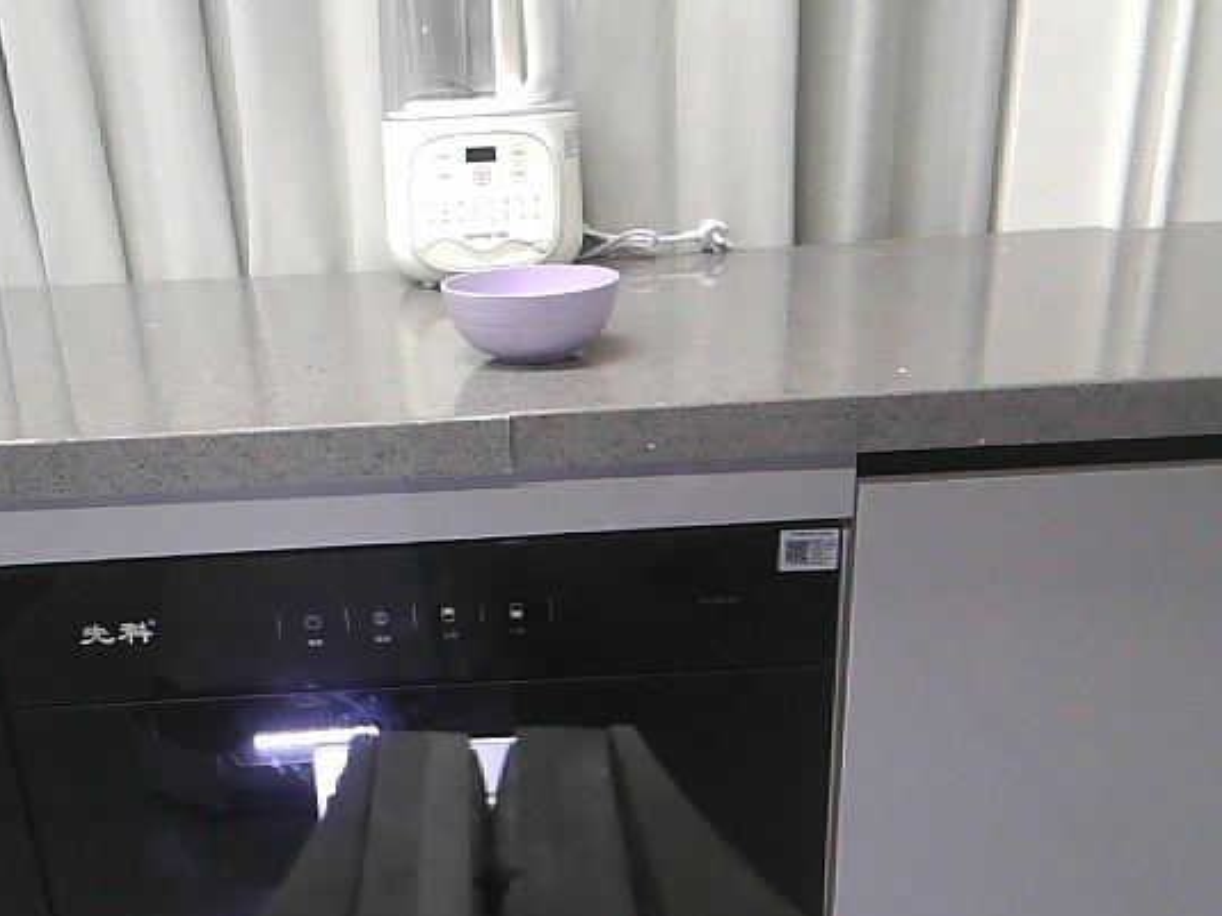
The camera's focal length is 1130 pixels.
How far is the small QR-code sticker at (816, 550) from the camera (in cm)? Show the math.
Physical size ≈ 4.0 cm
Edges: (780, 550), (839, 550)
Apparent size = 839 − 780 = 59 px
Distance = focal length × physical size / apparent size = 1130 × 4.0 / 59 = 76.6 cm
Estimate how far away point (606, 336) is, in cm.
91.0
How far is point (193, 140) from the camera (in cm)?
128.0
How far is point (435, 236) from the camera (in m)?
1.128
